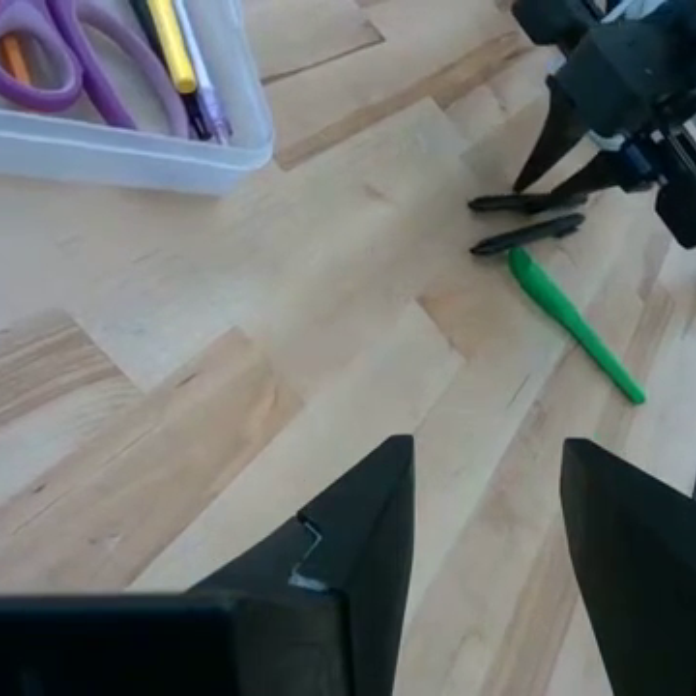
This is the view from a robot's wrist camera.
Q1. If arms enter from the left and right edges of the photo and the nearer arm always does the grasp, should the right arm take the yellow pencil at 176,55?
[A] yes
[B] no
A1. [B] no

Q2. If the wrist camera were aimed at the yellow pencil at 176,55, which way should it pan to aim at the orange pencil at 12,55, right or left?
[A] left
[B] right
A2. [A] left

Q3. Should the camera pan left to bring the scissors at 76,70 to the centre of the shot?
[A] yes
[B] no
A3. [A] yes

